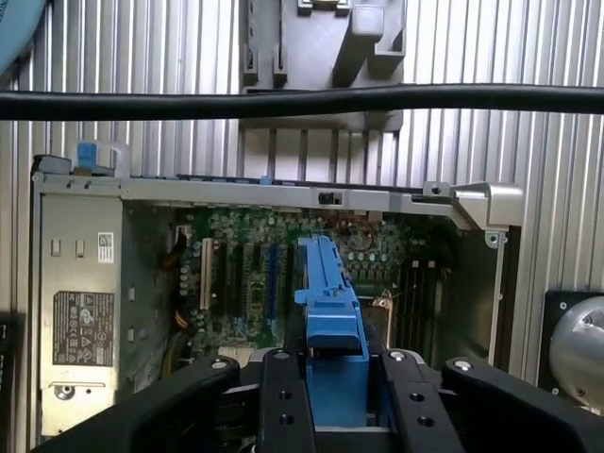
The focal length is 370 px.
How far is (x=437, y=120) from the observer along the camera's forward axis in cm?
48.1

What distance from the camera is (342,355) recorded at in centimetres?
12.0

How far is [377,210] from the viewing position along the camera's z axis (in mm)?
315

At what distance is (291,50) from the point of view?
45.6 centimetres

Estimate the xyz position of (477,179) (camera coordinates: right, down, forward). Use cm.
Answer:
(23.1, -6.7, 48.8)

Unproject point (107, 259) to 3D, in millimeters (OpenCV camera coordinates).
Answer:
(-163, 24, 310)

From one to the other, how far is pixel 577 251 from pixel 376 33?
406 mm

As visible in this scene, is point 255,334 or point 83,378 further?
point 255,334

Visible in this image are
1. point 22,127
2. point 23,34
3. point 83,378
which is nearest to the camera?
point 83,378

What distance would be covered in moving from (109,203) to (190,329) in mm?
166

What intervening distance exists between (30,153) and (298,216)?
351 mm

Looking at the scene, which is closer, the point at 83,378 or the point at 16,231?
the point at 83,378

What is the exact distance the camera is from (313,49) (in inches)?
18.01

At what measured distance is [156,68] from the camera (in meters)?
0.460

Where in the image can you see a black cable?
(283,100)

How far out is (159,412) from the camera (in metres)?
0.083

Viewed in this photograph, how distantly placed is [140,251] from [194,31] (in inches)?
11.41

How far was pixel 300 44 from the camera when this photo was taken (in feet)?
1.497
